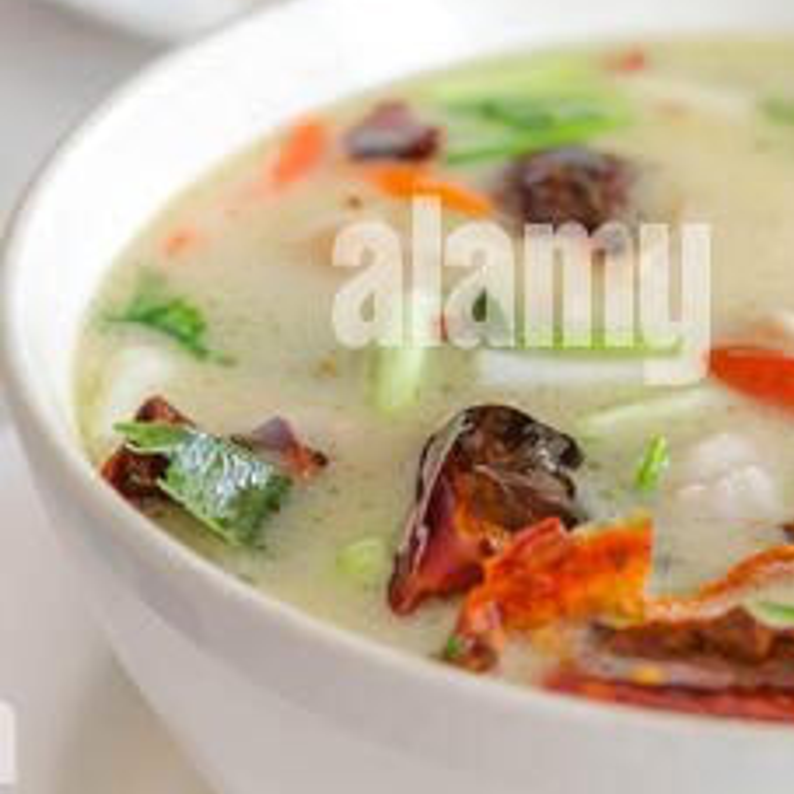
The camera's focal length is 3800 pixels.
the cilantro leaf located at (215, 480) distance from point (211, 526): 7 millimetres
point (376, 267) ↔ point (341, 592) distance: 92 millimetres
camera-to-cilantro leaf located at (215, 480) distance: 494 millimetres
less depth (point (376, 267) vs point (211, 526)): point (211, 526)
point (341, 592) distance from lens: 482 millimetres
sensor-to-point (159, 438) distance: 499 millimetres
